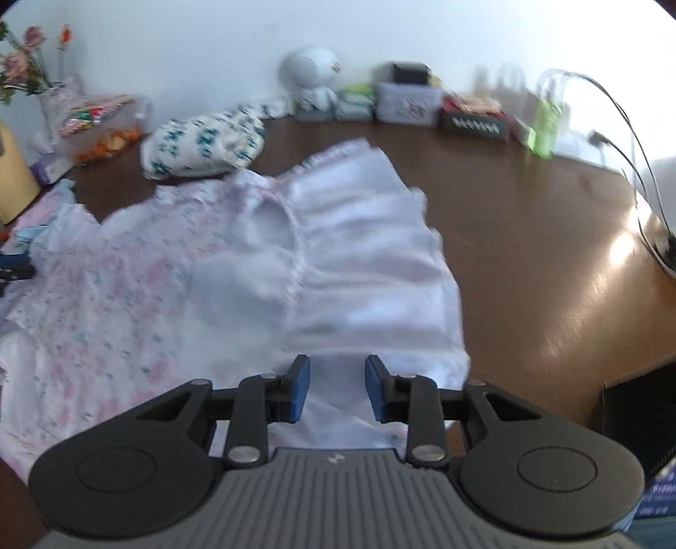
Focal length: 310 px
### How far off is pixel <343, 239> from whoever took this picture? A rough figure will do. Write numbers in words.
twenty-three centimetres

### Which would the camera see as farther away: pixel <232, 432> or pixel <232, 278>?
pixel <232, 278>

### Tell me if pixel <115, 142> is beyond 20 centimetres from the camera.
yes

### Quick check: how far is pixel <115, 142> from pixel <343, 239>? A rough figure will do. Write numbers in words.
sixty-three centimetres

